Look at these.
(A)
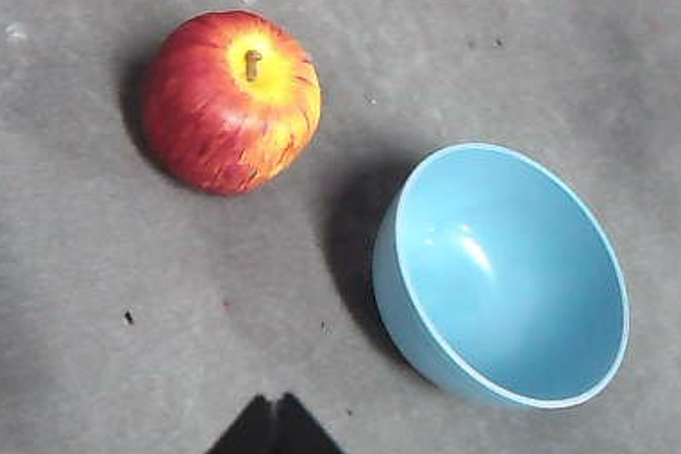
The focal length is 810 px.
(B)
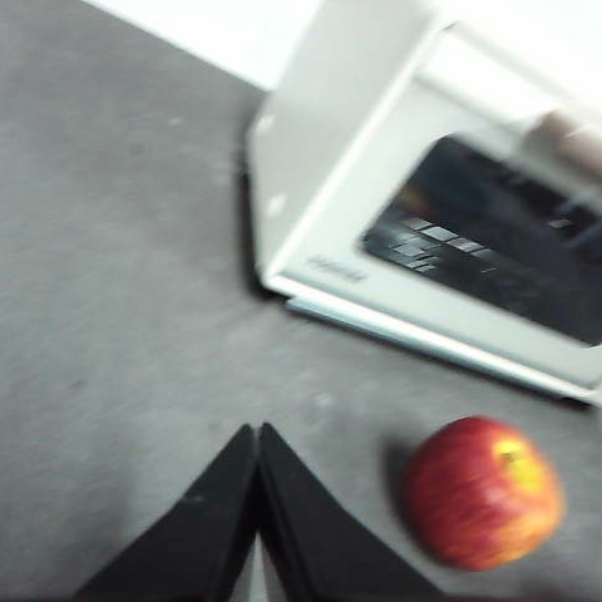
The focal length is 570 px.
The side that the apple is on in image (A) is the left.
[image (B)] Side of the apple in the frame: right.
